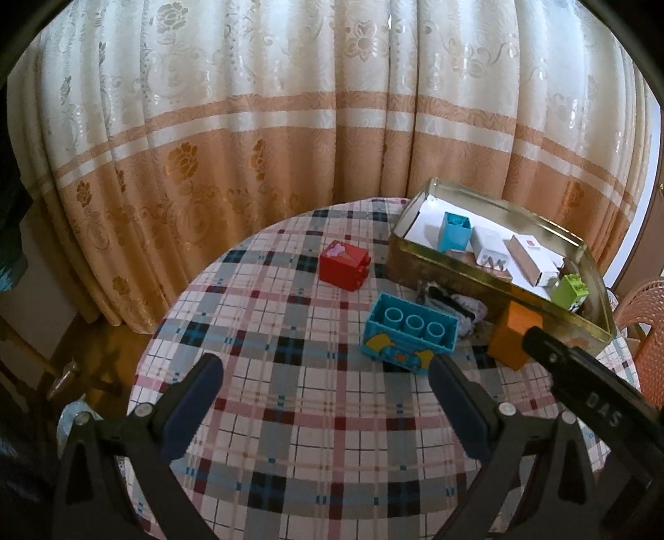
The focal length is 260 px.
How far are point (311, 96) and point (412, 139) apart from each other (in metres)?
0.183

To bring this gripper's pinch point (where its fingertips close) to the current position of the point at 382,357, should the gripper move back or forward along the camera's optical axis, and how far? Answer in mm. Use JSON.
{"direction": "forward", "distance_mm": 51}

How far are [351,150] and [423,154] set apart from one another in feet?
0.410

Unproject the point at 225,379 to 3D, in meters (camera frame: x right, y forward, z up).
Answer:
(-0.074, 0.168, -0.071)

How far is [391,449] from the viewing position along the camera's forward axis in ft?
0.447

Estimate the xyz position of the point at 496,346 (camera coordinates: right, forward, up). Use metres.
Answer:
(0.147, 0.175, -0.053)

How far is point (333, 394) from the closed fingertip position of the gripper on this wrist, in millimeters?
57

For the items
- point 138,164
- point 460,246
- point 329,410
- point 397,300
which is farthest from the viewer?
point 138,164

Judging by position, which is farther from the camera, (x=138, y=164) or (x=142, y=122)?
(x=138, y=164)

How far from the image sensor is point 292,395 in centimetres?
16.6

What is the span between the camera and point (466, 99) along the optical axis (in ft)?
0.970

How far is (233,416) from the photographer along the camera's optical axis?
5.81 inches

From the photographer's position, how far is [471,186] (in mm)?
387

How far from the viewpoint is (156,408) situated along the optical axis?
0.062 metres

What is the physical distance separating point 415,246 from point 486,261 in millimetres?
91

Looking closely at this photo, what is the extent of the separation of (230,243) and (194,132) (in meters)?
0.300

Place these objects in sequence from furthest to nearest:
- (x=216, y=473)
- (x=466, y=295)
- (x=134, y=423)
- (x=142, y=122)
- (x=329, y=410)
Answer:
(x=142, y=122) > (x=466, y=295) > (x=329, y=410) > (x=216, y=473) > (x=134, y=423)

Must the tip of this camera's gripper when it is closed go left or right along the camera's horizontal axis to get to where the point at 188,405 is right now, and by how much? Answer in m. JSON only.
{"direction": "left", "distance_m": 0.046}

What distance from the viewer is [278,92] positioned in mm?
381

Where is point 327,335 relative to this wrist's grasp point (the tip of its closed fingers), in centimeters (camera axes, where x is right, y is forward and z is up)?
(0.2, 7.5, -0.8)

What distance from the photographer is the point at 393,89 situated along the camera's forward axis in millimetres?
310

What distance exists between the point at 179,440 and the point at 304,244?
252 millimetres

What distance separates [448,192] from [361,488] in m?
0.387

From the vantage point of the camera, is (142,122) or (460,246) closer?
(460,246)

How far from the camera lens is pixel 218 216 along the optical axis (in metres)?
0.565

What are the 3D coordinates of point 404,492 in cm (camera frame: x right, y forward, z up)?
(4.9, 11.2, -13.0)

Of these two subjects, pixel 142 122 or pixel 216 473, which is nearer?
pixel 216 473
